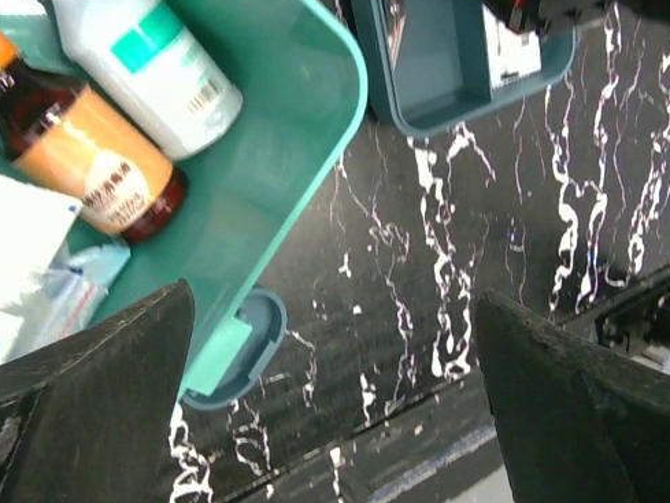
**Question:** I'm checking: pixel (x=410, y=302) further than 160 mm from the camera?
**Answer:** yes

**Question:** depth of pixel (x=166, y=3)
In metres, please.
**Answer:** roughly 0.213 m

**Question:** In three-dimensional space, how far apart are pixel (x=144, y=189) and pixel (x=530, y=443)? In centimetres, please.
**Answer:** roughly 17.7 cm

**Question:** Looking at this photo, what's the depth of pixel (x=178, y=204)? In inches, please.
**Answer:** roughly 9.2 in

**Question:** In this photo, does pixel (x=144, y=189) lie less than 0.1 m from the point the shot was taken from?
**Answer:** no

